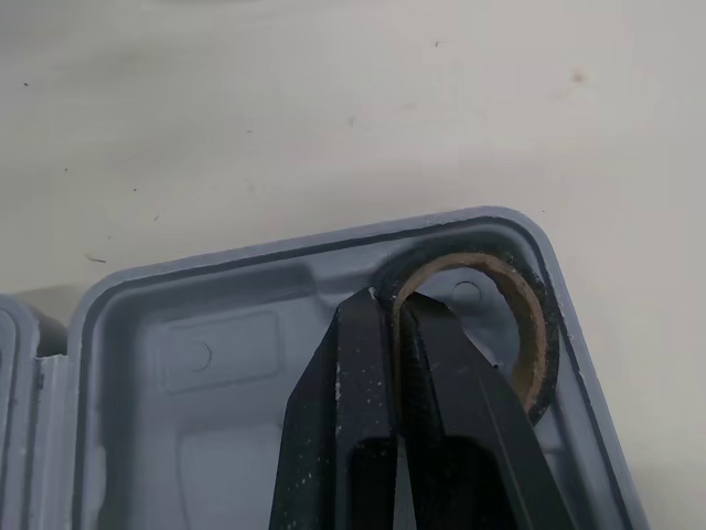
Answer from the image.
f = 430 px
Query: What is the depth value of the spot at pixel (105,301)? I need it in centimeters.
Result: Around 10.9 cm.
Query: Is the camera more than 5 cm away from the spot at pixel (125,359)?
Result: Yep.
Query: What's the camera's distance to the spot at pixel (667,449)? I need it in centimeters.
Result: Around 10.1 cm.
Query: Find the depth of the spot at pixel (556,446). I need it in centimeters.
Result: Around 9.6 cm.
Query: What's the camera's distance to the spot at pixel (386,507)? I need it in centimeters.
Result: Around 5.8 cm.
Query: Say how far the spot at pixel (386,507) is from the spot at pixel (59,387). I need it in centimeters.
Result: Around 8.8 cm.
